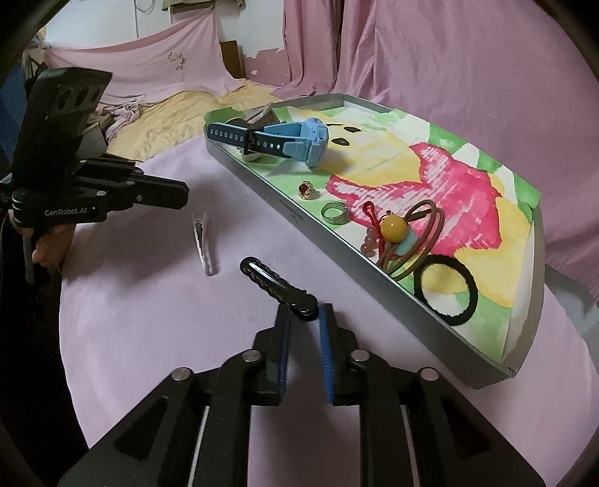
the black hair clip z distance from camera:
13.2 cm.
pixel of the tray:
(374, 284)
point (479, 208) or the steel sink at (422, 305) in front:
Not found.
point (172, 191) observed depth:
15.0 cm.
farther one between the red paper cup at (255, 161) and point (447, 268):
Red paper cup not visible.
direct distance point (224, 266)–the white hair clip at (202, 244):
2.7 cm.
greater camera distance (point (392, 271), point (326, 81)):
Point (326, 81).
